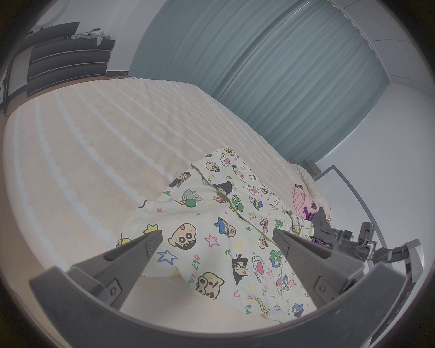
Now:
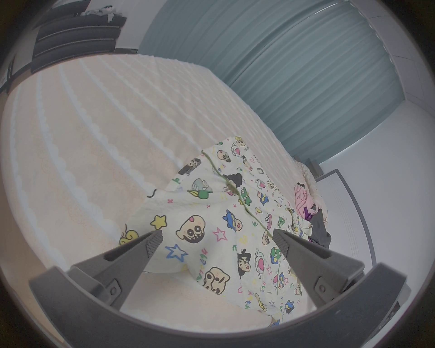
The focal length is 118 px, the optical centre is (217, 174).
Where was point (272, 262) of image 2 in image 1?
[273, 265]
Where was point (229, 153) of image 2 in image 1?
[219, 164]
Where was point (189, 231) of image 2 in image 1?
[180, 238]
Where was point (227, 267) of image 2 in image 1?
[221, 272]
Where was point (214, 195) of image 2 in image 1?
[203, 203]
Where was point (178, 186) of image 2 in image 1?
[169, 198]
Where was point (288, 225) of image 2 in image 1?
[287, 227]
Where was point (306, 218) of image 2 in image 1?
[307, 218]
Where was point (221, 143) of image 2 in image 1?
[210, 155]
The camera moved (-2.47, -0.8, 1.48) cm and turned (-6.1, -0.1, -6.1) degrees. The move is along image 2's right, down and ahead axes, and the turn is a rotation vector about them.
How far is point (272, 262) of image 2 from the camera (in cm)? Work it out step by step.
In image 1: (273, 265)
Lens distortion: too large to triangulate
Depth by eye ≈ 23.6 cm
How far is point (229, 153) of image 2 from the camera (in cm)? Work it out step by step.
In image 1: (219, 164)
Lens distortion: small
With the camera's turn undone = (219, 164) rotated by (6.1, 0.1, 6.1) degrees = (221, 151)
Parallax in x = 221 − 229 = -8 px, too small to triangulate
Depth by eye ≈ 33.7 cm
